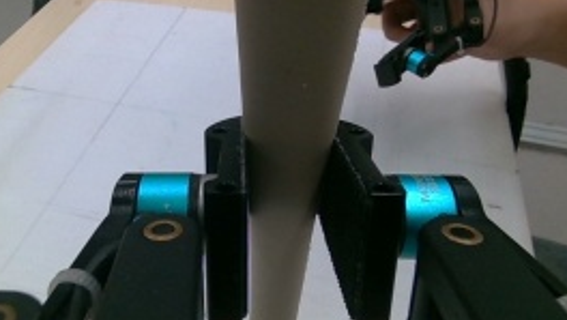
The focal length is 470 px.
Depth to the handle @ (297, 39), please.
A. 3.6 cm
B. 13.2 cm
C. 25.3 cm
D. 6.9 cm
D
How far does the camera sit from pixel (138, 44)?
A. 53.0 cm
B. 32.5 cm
A
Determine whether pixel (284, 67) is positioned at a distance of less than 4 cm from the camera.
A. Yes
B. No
B
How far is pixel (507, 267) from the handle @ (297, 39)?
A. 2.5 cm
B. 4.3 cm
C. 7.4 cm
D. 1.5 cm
B
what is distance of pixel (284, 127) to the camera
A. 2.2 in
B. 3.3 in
B
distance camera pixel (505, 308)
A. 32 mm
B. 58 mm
B
